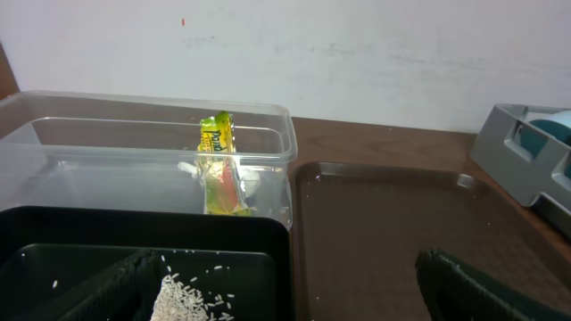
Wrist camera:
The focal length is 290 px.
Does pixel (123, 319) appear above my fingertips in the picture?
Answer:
Nope
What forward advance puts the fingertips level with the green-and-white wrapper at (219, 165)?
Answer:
About 19.1 centimetres
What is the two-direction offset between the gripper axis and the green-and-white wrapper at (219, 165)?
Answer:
6.8 centimetres to the left, 6.1 centimetres down
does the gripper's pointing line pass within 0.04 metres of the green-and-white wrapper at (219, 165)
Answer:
Nope
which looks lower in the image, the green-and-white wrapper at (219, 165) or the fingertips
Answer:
The fingertips
